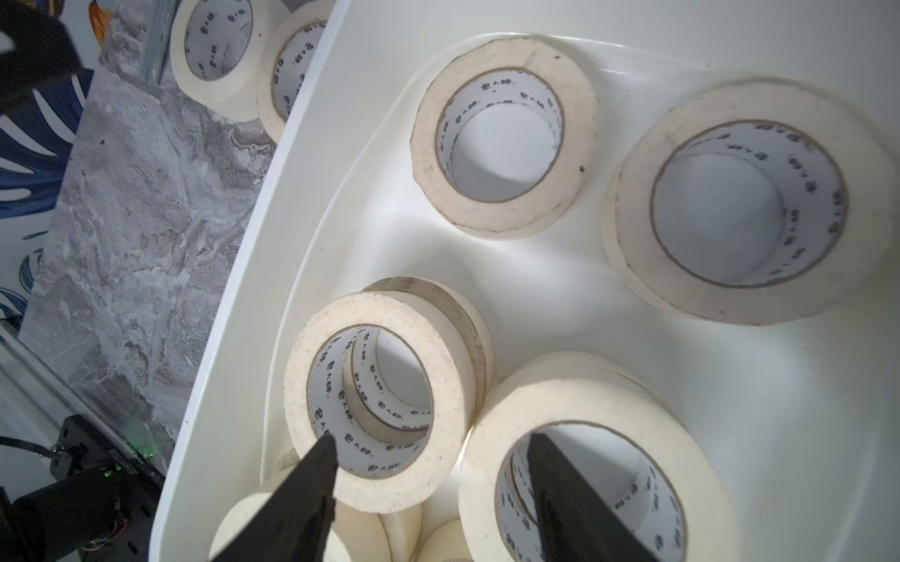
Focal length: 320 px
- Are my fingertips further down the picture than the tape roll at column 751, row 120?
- Yes.
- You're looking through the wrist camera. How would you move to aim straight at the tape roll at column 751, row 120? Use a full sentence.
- Relative to where the gripper currently aims, the tape roll at column 751, row 120 lies 16.4 cm right and 8.2 cm up.
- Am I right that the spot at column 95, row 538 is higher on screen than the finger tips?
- No.
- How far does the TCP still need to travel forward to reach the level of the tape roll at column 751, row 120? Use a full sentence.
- Projected onto the approach axis, the distance from the fingertips to the tape roll at column 751, row 120 comes to 12.0 cm.
